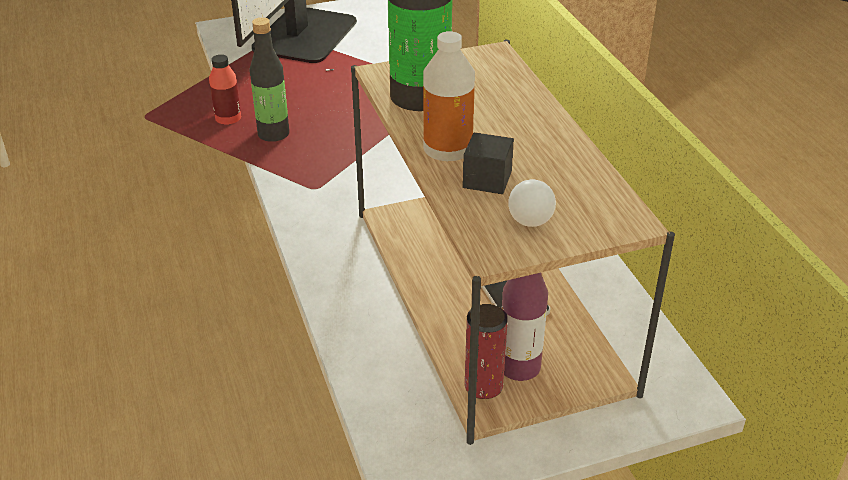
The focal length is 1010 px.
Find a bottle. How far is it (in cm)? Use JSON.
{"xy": [448, 100], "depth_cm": 127.3}
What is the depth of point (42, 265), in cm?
276.1
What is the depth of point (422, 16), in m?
1.336
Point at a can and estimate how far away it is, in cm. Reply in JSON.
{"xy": [488, 351], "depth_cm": 130.5}
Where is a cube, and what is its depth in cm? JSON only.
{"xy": [488, 163], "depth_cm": 124.9}
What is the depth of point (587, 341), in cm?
145.4
